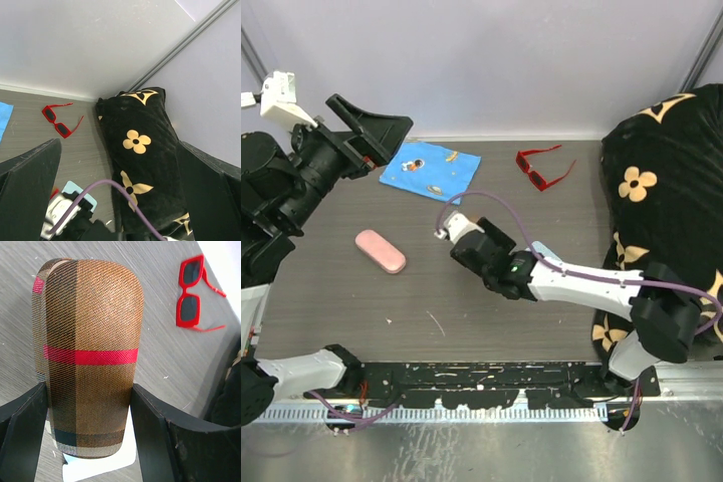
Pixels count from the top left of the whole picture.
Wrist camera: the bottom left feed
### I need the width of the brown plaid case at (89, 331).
2.7 inches

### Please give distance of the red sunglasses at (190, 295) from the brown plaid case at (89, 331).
13.8 inches

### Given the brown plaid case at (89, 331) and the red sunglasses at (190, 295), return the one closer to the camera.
The brown plaid case

